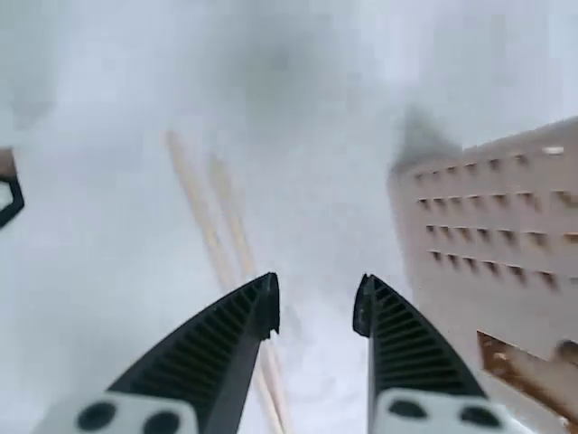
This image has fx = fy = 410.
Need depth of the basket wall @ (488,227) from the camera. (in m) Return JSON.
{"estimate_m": 0.187}
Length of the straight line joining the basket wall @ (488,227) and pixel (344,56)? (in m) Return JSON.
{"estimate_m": 0.150}
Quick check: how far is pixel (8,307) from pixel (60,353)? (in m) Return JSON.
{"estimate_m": 0.037}
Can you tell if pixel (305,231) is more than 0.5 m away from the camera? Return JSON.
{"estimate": false}
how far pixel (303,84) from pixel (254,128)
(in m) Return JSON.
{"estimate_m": 0.044}
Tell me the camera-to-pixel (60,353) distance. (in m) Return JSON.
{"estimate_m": 0.228}
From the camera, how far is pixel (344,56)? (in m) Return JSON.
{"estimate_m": 0.271}
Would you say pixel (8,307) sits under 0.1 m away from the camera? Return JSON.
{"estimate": false}
